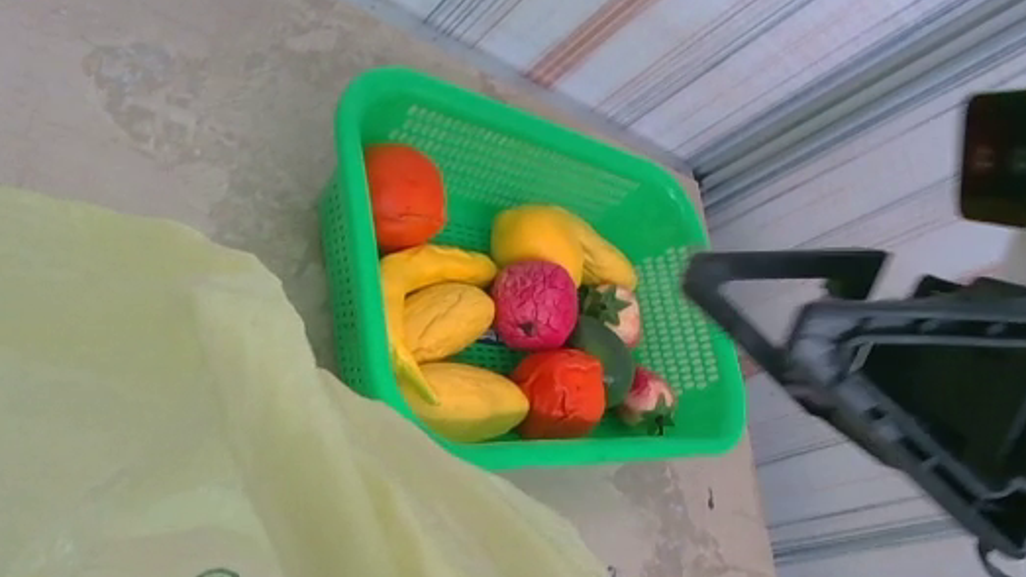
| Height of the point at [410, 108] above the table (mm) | 83 |
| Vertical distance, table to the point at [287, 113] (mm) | 0 |
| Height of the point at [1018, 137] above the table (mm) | 401 |
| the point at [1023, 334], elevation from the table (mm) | 390 |
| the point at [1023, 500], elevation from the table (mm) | 375 |
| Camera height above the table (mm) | 428 |
